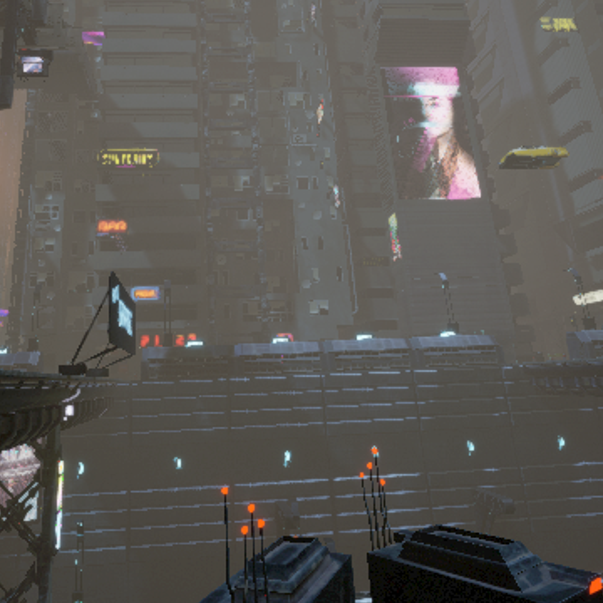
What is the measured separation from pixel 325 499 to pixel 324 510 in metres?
0.55

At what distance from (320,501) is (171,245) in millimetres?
22809

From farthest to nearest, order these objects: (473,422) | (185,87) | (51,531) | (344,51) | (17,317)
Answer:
(344,51) > (185,87) > (17,317) > (473,422) > (51,531)

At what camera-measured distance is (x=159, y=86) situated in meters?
46.6

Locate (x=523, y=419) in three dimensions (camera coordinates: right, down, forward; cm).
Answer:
(1380, 706, 3813)

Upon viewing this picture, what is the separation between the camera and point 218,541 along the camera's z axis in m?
33.2

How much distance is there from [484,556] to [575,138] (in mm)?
72431

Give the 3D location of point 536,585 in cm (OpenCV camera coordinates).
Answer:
(265, 319, 729)

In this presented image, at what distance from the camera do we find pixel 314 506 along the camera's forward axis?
114ft

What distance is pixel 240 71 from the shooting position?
5301cm

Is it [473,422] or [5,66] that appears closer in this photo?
[5,66]

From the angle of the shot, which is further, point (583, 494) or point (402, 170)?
point (402, 170)

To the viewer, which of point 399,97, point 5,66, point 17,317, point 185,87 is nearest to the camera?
point 5,66

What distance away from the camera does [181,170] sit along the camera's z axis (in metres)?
45.9

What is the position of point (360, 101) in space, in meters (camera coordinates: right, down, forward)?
(6.17, -21.34, 55.22)

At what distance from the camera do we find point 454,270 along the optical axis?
167 feet

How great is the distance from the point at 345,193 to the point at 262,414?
28.5 metres

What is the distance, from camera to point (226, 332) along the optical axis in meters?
47.5

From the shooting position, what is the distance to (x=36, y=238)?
43.8 meters

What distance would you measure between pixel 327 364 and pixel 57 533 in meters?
19.4

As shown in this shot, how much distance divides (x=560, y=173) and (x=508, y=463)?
155 ft

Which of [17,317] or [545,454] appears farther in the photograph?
[17,317]

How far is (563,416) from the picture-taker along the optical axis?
38.7 m
